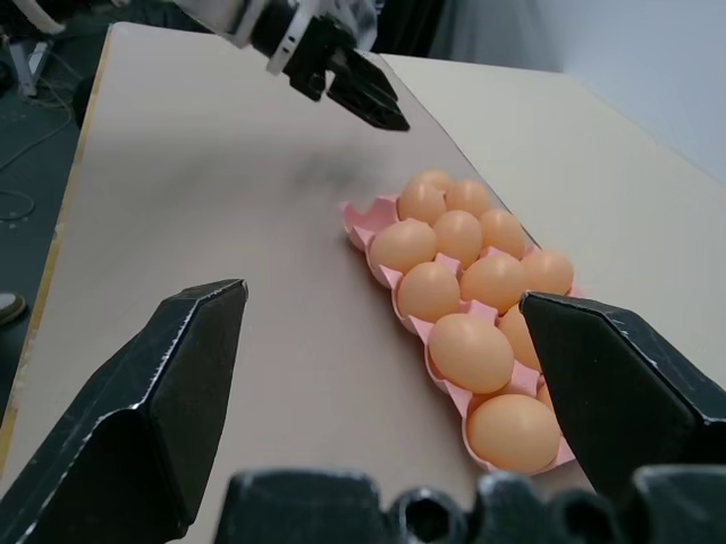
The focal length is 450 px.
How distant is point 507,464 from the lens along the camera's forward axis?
22.2 cm

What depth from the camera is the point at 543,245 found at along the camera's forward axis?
424 millimetres

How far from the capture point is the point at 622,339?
0.225 ft

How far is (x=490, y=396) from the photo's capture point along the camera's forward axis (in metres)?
0.25

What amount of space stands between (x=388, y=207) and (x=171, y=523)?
1.057 ft

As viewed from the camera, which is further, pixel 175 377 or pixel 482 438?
pixel 482 438

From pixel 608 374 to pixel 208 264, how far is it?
11.20 inches

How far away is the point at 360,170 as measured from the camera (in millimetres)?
451

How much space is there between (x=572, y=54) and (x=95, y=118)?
0.82m

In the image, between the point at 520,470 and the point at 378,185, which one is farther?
the point at 378,185

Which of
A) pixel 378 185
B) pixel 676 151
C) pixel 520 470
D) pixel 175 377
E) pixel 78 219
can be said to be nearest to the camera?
pixel 175 377

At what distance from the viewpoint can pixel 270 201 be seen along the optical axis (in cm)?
38.4

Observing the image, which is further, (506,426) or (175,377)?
(506,426)

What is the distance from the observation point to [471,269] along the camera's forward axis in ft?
1.02

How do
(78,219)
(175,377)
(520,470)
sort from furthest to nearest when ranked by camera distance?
(78,219), (520,470), (175,377)

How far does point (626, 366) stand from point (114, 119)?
0.49 meters

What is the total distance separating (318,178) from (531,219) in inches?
8.61

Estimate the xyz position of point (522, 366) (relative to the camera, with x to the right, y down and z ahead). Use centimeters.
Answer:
(9.7, 5.7, 26.2)

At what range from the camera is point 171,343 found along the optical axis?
6.5 cm

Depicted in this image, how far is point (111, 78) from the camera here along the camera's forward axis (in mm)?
495

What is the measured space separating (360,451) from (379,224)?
7.42 inches

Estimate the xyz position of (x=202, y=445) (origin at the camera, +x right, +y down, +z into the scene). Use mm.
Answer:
(-25, 28, 72)

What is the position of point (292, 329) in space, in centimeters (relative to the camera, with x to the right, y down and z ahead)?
(-4.2, 3.8, 29.0)
